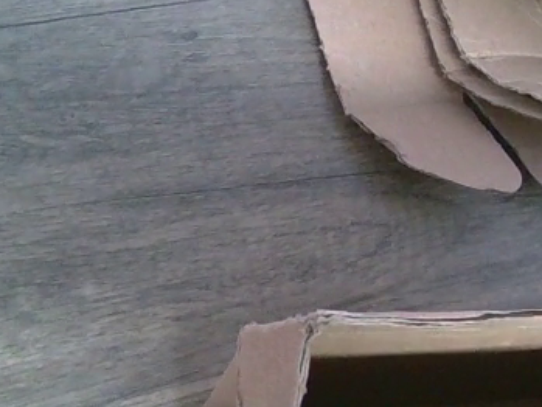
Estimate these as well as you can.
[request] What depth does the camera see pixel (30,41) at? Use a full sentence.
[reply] The range from the camera to pixel (30,41) is 22 centimeters.
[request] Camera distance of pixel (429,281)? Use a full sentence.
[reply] The estimated depth of pixel (429,281) from the camera is 24 centimeters.
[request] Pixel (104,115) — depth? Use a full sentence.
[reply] The depth of pixel (104,115) is 22 centimeters.
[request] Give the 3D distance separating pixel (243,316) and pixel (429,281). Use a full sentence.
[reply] Taking depth into account, pixel (243,316) and pixel (429,281) are 8 centimeters apart.
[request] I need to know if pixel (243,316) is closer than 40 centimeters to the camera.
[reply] Yep.
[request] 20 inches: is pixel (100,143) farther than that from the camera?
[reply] Nope.
